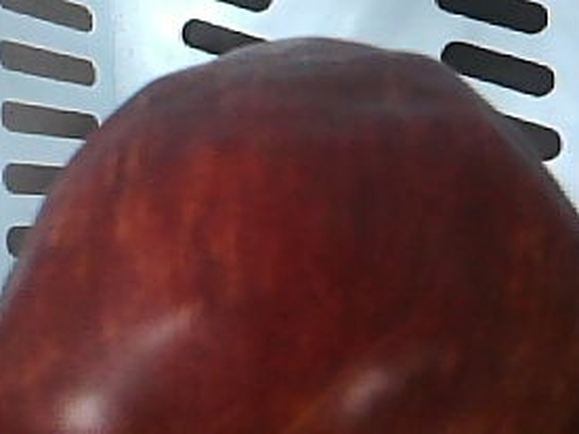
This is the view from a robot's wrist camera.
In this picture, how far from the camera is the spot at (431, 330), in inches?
4 in
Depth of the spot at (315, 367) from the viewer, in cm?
9 cm
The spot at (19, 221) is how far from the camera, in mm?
269 mm
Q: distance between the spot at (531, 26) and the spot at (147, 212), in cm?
22 cm
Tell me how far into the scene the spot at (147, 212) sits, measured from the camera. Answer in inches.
4 in
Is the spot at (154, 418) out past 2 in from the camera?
yes
